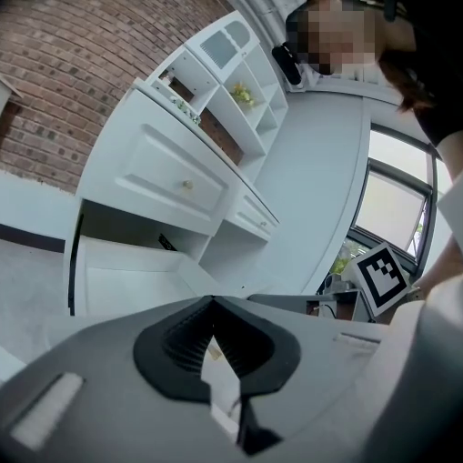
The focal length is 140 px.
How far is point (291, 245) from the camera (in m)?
1.073
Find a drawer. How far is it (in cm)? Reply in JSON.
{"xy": [247, 214], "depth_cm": 55.9}
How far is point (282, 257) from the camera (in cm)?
109.5
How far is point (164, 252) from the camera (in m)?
0.412
